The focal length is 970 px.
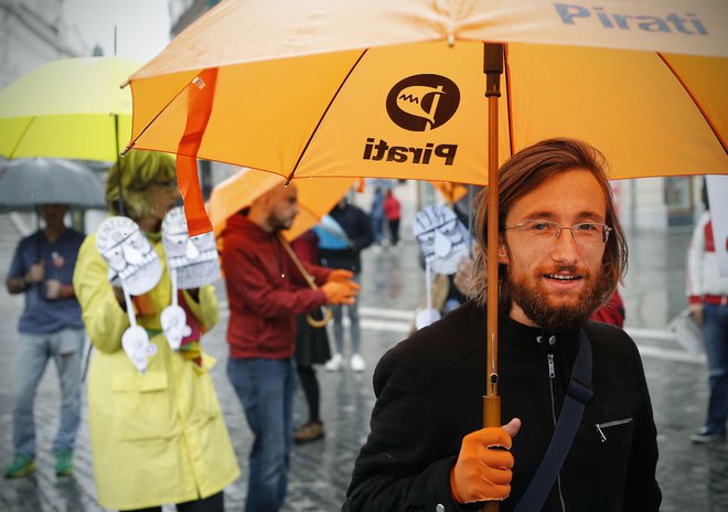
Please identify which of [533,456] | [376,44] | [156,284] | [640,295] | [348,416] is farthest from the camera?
[640,295]

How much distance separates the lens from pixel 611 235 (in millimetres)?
2412

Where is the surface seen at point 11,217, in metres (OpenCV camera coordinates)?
(-9.15, -0.99, 25.17)

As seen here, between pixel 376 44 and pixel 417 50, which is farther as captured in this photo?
pixel 417 50

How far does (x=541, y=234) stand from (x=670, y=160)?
768mm

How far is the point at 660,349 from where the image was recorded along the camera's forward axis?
10047 mm

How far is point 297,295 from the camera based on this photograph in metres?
5.27

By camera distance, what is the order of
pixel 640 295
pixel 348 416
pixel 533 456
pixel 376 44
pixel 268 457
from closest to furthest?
pixel 376 44
pixel 533 456
pixel 268 457
pixel 348 416
pixel 640 295

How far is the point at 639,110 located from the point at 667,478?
3885 millimetres

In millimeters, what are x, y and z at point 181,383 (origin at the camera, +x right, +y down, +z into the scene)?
(-785, 548, 4172)

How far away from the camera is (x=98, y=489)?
400 cm

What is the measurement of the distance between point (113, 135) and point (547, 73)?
2937 millimetres

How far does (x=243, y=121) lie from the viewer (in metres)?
2.72

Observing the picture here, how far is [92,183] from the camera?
7.19 metres

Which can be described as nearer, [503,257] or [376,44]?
[376,44]

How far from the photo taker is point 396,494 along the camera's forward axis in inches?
81.6

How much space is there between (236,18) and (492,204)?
2.25 feet

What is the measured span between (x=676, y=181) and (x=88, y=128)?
2816cm

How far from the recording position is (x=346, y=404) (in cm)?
823

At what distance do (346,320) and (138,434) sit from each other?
9192mm

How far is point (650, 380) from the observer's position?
8609 millimetres

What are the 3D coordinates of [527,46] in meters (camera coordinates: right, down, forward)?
(0.47, -0.60, 2.78)

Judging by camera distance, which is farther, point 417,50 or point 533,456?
point 417,50
